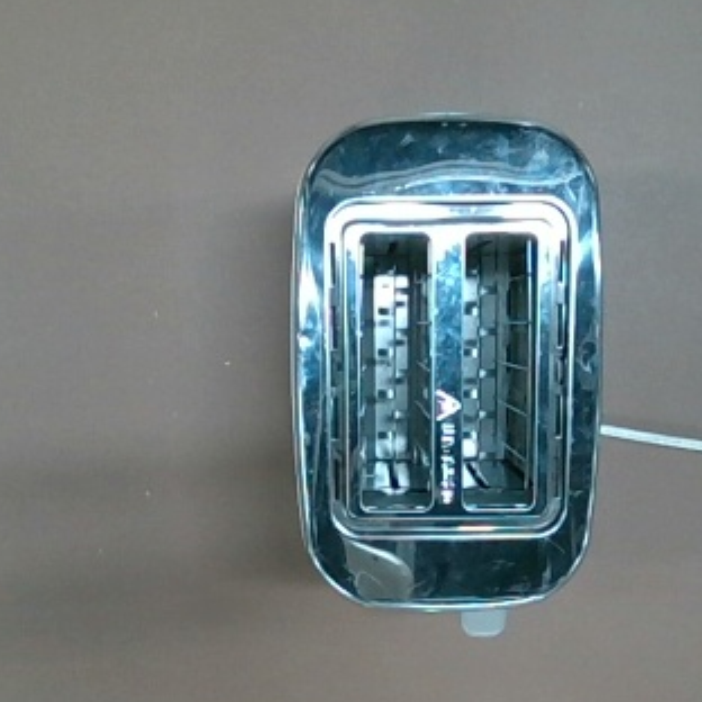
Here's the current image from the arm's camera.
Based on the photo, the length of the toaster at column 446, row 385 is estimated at 0.244 m.
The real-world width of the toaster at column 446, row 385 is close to 0.153 m.
